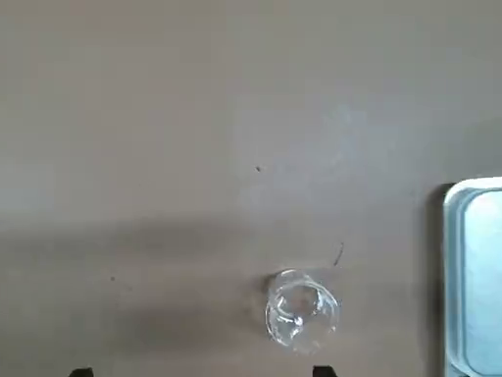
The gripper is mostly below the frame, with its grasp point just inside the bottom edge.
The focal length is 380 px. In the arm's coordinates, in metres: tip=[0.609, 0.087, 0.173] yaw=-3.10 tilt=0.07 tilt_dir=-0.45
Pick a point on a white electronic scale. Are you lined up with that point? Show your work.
White electronic scale: pixel (499, 295)
Going straight down, the gripper lands at: (230, 285)
Offset right in the image ≈ 0.201 m
Offset up in the image ≈ -0.001 m
Image right, in the arm's axes = (cos(yaw), sin(yaw)) = (cos(-3.10), sin(-3.10)) = (-0.999, -0.042)
Image up, in the arm's axes = (-sin(yaw), cos(yaw)) = (0.042, -0.999)
Move = offset right × image right + offset up × image up = 0.201 × (-0.999, -0.042) + (-0.001) × (0.042, -0.999) = (-0.201, -0.007) m
New position = tip + move = (0.609, 0.087) + (-0.201, -0.007) = (0.408, 0.080) m
Distance to move = √((-0.201)² + (-0.007)²) = 0.201 m
Lined up (within 0.02 m)? 0.201 ≥ 0.02, so no
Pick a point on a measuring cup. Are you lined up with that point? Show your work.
Measuring cup: pixel (301, 311)
Going straight down, the gripper lands at: (230, 285)
Offset right in the image ≈ 0.059 m
Offset up in the image ≈ -0.022 m
Image right, in the arm's axes = (cos(yaw), sin(yaw)) = (cos(-3.10), sin(-3.10)) = (-0.999, -0.042)
Image up, in the arm's axes = (-sin(yaw), cos(yaw)) = (0.042, -0.999)
Move = offset right × image right + offset up × image up = 0.059 × (-0.999, -0.042) + (-0.022) × (0.042, -0.999) = (-0.060, 0.019) m
New position = tip + move = (0.609, 0.087) + (-0.060, 0.019) = (0.549, 0.106) m
Distance to move = √((-0.060)² + 0.019²) = 0.063 m
Lined up (within 0.02 m)? 0.063 ≥ 0.02, so no
